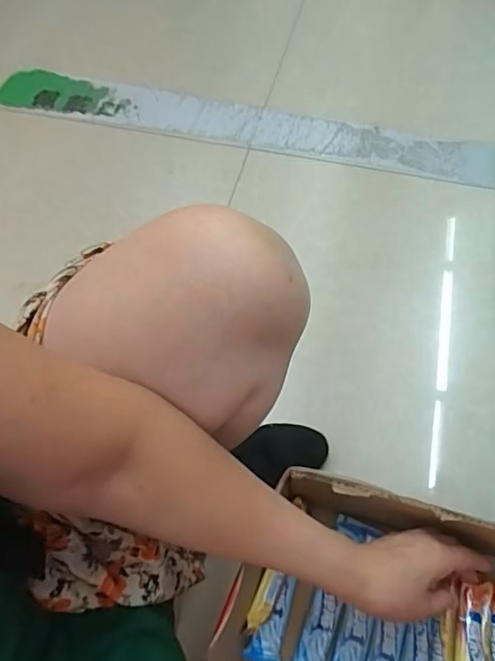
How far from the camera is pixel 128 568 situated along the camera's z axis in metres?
0.422

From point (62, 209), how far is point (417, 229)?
656mm

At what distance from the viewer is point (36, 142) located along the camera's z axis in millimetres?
1005

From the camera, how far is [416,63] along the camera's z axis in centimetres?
105.1

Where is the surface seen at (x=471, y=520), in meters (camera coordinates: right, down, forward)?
(0.186, 0.155, 0.402)

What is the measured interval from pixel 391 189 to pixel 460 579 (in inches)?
25.09

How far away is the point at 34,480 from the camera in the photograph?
0.288m

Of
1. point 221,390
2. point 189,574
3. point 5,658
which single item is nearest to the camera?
point 221,390

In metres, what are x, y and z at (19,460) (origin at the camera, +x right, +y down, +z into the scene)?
(-0.108, 0.063, 0.271)

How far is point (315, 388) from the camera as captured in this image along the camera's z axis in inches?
27.96

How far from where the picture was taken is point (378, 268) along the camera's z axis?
2.600 ft

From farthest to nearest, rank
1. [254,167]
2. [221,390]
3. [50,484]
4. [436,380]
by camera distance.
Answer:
[254,167] → [436,380] → [221,390] → [50,484]

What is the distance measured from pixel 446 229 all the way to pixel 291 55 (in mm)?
591

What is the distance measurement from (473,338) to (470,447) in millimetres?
159

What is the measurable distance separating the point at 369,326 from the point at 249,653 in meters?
0.442

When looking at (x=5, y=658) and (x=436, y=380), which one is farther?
(x=436, y=380)

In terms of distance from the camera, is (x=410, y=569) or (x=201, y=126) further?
(x=201, y=126)

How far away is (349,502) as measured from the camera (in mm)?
439

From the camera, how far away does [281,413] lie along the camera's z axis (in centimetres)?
68.5

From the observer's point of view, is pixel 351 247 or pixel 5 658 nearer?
pixel 5 658

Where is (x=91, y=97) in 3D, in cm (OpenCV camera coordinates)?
(-29.5, -45.8, 102.8)

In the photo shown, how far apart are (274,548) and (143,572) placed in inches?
5.18

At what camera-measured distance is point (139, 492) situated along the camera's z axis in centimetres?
31.3
